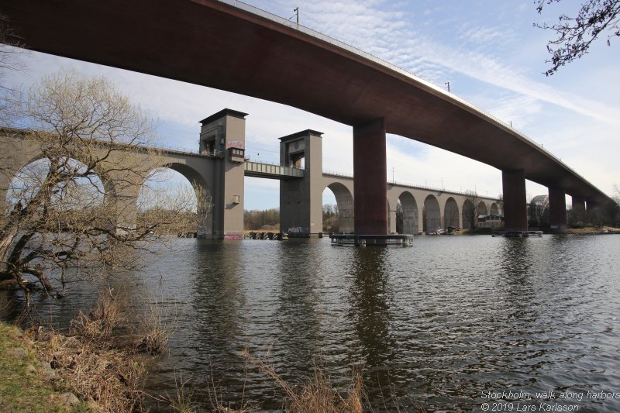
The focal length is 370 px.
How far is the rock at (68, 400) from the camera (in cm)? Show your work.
Edge pixels: (58, 396), (80, 402)
True span ≈ 26.3 cm
Span in pixels = √((80 - 58)² + (402 - 396)²) = 23 px
Distance from the camera = focal length · true span / span in pixels = 370 · 26.3 / 23 = 423.1 cm
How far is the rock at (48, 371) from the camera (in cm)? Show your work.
Edge pixels: (45, 361), (51, 379)
True span ≈ 26.8 cm
Span in pixels = √((51 - 45)² + (379 - 361)²) = 19 px
Distance from the camera = focal length · true span / span in pixels = 370 · 26.8 / 19 = 521.9 cm
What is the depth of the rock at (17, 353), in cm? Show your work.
Edge pixels: (10, 350), (26, 355)
True span ≈ 25.2 cm
Span in pixels = √((26 - 10)² + (355 - 350)²) = 17 px
Distance from the camera = focal length · true span / span in pixels = 370 · 25.2 / 17 = 548.5 cm
